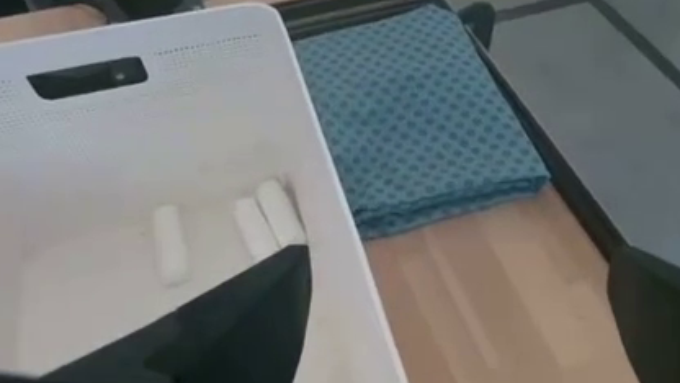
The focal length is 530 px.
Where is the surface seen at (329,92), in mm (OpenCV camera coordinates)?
(-10, -113, 609)

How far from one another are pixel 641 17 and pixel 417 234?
223.9cm

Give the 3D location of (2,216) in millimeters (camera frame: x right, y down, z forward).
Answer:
(-299, 23, 509)

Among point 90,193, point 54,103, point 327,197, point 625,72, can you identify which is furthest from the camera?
point 625,72

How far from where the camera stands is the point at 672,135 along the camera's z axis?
1.776 metres

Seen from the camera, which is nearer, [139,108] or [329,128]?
[139,108]

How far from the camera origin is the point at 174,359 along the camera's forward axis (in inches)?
2.64

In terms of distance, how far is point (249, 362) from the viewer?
0.081 meters

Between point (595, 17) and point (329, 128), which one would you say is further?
point (595, 17)

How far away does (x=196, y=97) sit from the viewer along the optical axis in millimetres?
462

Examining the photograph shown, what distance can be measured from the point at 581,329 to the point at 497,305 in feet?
0.262

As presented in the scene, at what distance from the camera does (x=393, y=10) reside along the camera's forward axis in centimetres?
73.2

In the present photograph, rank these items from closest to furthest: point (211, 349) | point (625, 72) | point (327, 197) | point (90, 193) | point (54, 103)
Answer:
point (211, 349)
point (327, 197)
point (54, 103)
point (90, 193)
point (625, 72)

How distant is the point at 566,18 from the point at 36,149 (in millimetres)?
2261

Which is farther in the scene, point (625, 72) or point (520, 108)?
point (625, 72)

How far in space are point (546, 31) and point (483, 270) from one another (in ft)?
6.437

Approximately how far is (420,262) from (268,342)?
449mm

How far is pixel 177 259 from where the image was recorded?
516 mm

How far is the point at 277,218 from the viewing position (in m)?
0.528

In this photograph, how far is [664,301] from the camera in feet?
0.261

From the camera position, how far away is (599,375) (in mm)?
443

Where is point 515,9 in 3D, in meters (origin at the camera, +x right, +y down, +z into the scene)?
(0.788, -0.816, 2.282)
